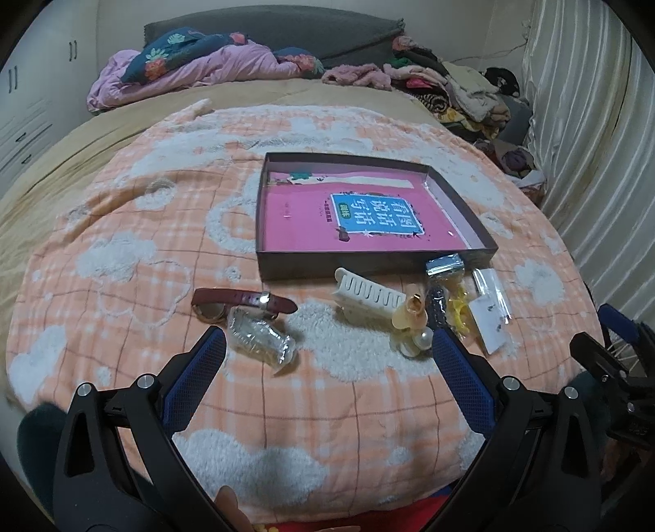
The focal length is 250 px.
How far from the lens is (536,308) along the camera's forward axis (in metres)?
0.276

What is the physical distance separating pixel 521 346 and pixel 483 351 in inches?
2.69

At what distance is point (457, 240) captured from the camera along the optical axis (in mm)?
337

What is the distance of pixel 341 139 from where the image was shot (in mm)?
541

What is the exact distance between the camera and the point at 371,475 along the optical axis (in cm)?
15.3

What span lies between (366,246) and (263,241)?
0.122 m

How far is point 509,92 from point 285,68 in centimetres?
172.8

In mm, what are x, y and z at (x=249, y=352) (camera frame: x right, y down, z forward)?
(-69, 81, 205)

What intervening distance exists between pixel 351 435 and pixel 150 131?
78.4 cm

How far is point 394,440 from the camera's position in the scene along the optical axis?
169mm

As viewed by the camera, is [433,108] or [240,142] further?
[433,108]

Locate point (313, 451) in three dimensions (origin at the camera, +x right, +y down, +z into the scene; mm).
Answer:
(-11, 153, 159)

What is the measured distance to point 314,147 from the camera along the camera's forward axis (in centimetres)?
48.7

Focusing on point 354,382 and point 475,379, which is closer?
point 475,379

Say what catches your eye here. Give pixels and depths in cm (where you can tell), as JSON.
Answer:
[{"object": "white comb clip", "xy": [367, 295], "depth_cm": 22.2}, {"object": "clear plastic packet", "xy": [260, 340]}, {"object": "shallow dark box", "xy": [287, 262], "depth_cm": 23.6}, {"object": "dark red watch", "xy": [242, 301], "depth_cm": 19.5}, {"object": "white earring card", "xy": [493, 332], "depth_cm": 23.0}]

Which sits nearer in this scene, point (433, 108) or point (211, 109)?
point (211, 109)

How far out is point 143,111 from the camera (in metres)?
0.723

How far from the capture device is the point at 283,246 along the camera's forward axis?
0.283 metres
